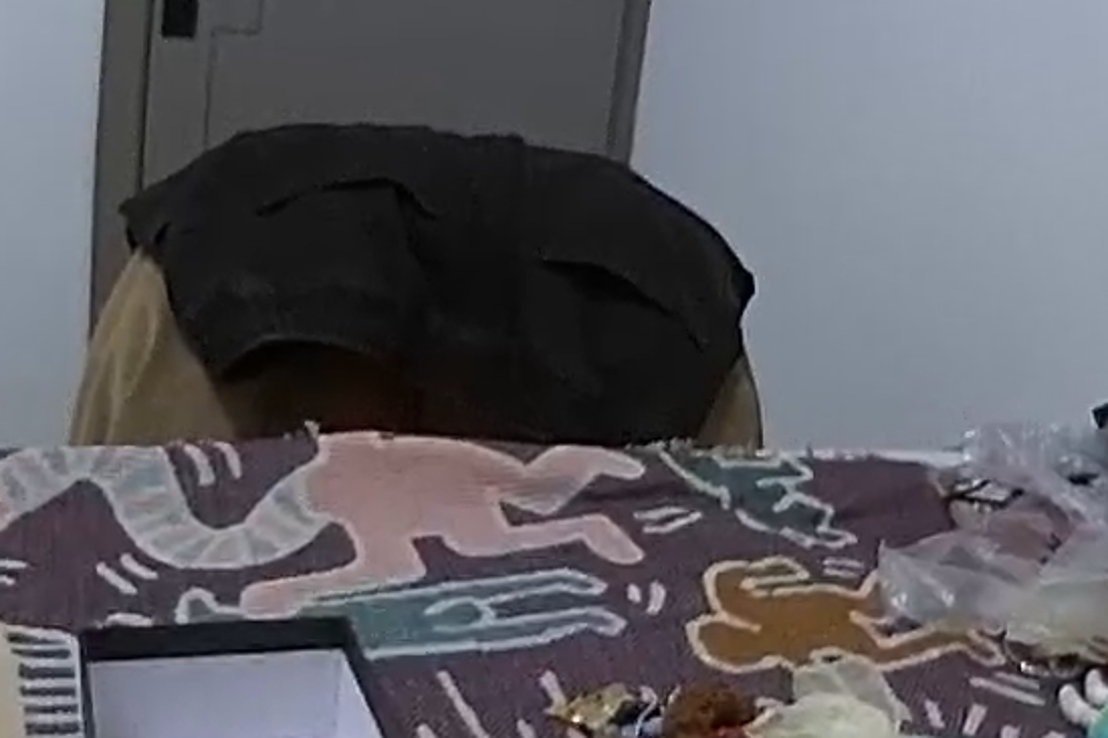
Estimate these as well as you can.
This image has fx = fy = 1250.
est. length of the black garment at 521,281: 48.6cm.
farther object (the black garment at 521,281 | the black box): The black garment.
